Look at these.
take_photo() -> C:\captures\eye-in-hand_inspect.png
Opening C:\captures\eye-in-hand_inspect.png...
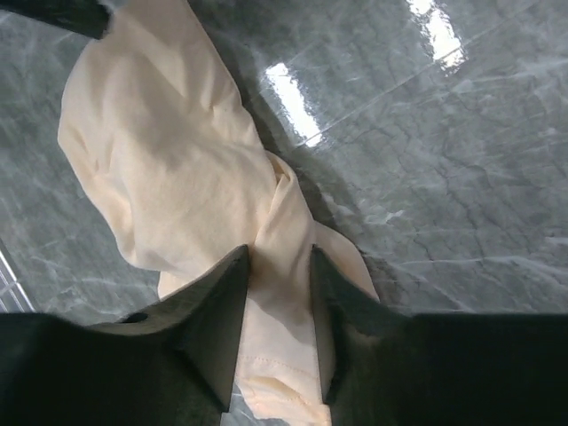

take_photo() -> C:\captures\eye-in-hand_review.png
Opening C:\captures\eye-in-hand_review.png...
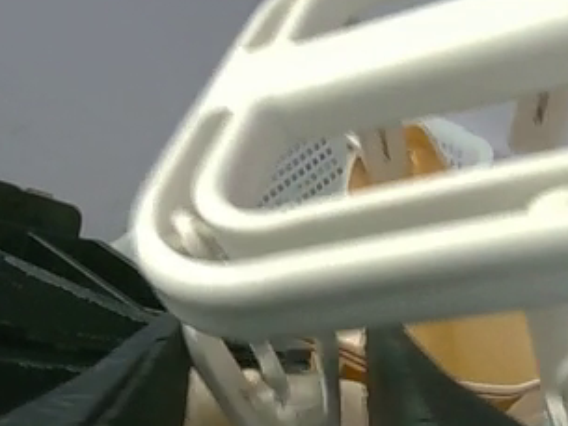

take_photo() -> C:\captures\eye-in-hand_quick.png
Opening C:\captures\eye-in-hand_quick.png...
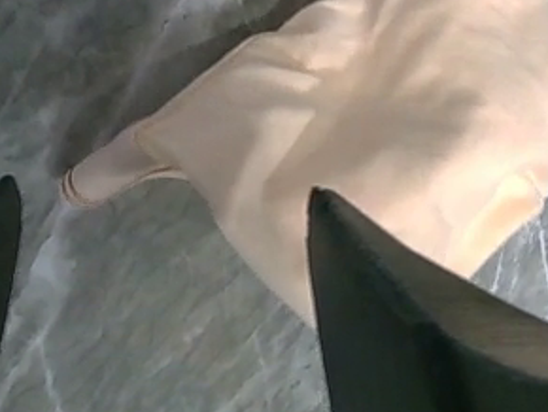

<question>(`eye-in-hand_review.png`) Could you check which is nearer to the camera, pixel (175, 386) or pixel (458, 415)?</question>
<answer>pixel (458, 415)</answer>
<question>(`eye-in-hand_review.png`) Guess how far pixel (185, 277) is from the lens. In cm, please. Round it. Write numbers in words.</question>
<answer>ten centimetres</answer>
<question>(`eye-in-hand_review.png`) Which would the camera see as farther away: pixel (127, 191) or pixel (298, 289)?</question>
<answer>pixel (127, 191)</answer>
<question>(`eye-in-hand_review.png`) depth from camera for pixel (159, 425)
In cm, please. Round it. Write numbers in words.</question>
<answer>twelve centimetres</answer>
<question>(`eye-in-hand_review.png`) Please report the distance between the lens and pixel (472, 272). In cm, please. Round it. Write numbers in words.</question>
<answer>eight centimetres</answer>
